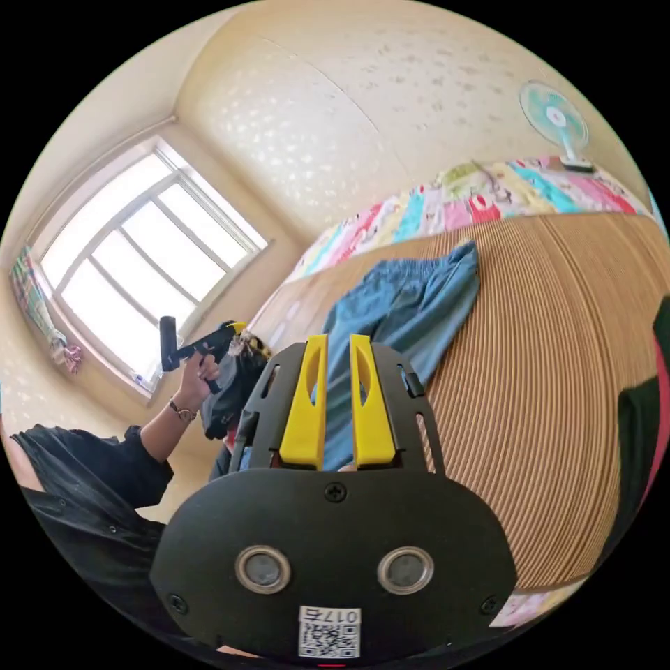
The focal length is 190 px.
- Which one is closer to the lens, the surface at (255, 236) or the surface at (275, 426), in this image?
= surface at (275, 426)
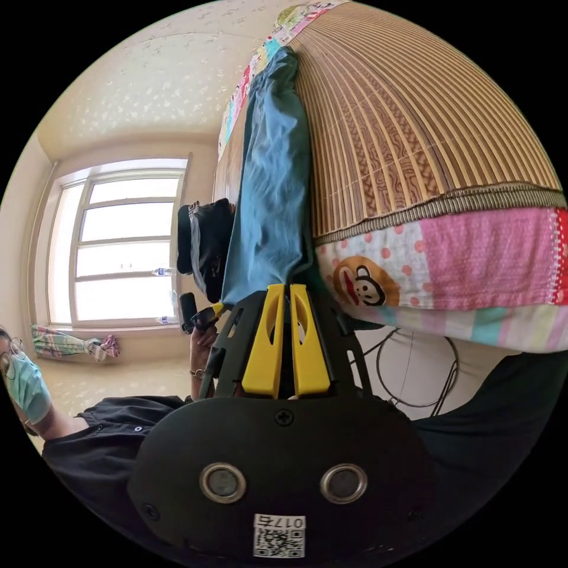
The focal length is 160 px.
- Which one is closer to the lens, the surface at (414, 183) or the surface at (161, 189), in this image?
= surface at (414, 183)
